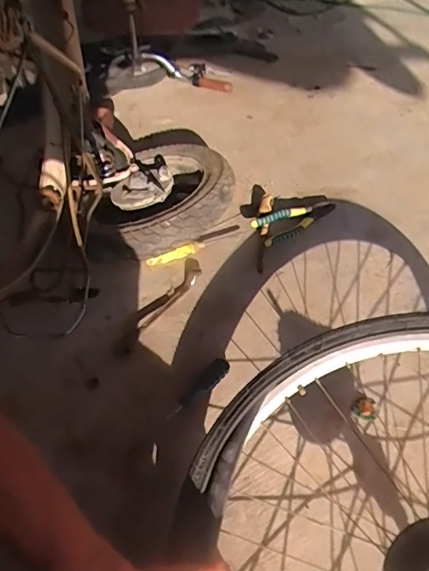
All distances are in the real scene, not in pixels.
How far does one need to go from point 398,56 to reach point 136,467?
1.60 meters

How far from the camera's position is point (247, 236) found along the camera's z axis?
0.98 m

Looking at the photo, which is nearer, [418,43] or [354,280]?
[354,280]

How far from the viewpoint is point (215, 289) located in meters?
0.89

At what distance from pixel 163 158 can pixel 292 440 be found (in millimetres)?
686

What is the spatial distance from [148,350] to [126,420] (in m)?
0.13

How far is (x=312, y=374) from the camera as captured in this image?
61.2 cm

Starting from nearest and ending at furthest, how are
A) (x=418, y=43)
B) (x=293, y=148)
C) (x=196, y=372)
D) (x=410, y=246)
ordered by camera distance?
(x=196, y=372)
(x=410, y=246)
(x=293, y=148)
(x=418, y=43)

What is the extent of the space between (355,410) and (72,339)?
0.47m

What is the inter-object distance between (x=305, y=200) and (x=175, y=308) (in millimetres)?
410

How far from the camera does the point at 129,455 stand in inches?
26.39

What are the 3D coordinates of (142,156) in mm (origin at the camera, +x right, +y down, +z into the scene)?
(-164, -292, 1061)

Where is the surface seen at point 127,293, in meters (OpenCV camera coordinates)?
(-0.161, 0.014, 0.871)

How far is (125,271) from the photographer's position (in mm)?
884

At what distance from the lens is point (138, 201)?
0.91 metres

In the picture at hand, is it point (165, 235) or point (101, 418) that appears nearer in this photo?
point (101, 418)

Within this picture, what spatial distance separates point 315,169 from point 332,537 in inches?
31.76

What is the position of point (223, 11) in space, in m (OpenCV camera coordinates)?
(0.040, -1.211, 2.064)

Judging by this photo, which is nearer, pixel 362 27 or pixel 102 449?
pixel 102 449

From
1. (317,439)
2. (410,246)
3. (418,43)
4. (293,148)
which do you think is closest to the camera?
(317,439)

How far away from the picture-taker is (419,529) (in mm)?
464

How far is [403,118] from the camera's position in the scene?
128.3 cm

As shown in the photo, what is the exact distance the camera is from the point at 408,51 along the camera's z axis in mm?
1651
